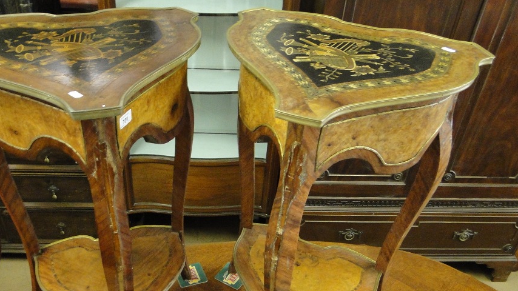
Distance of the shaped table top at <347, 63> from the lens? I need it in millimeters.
1074

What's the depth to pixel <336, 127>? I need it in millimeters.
939

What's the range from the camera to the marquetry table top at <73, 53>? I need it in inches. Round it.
43

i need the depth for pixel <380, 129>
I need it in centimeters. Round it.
99

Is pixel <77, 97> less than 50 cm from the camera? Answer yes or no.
No

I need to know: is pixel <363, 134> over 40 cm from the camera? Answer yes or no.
Yes

